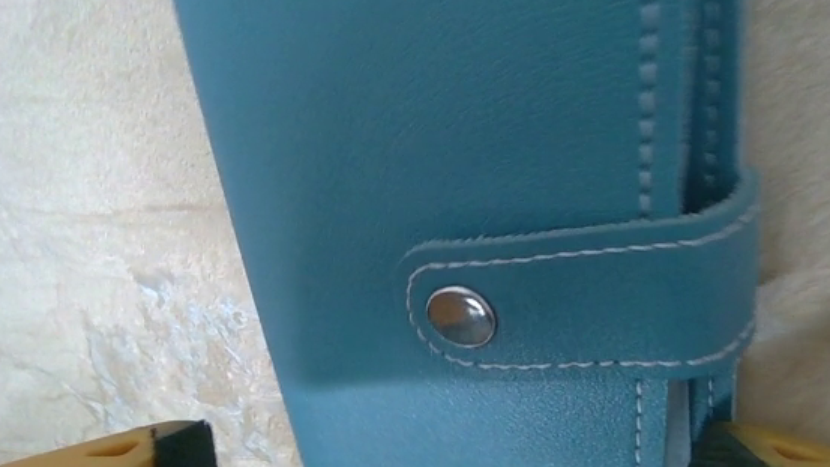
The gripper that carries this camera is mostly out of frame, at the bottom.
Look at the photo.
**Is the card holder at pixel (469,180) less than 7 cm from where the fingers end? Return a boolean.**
True

